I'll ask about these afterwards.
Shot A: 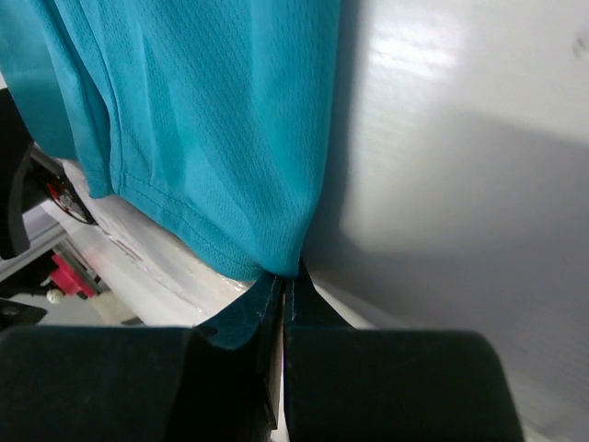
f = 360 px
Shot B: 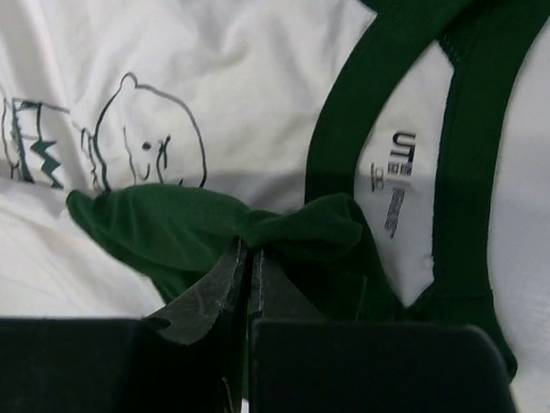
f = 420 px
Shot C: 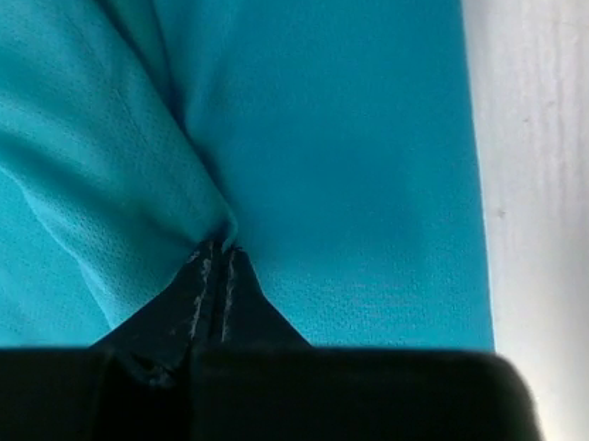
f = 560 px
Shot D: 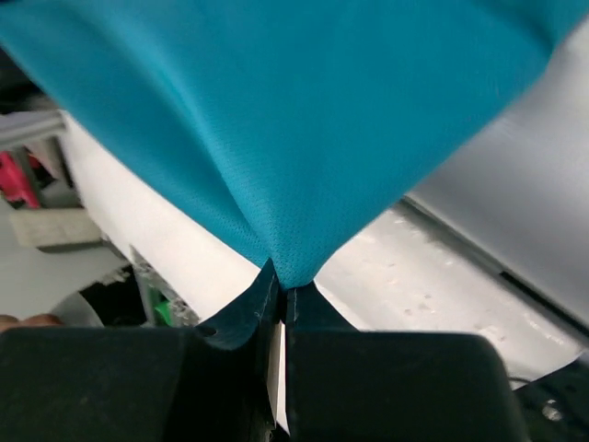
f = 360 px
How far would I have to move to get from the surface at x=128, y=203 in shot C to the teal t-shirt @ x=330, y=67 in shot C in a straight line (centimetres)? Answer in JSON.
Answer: {"result_cm": 6.1}
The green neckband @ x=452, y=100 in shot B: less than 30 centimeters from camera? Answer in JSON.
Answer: {"result": true}
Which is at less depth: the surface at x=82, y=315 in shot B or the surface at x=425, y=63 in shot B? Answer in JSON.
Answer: {"result": "surface at x=425, y=63 in shot B"}
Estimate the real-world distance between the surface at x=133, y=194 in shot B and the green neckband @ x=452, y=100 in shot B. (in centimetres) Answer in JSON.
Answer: {"result_cm": 18.4}
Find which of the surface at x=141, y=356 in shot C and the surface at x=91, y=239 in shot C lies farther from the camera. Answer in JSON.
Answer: {"result": "surface at x=91, y=239 in shot C"}
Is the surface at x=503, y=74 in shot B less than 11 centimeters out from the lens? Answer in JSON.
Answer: {"result": false}
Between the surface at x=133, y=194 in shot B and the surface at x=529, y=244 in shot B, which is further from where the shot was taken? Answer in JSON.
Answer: {"result": "surface at x=133, y=194 in shot B"}
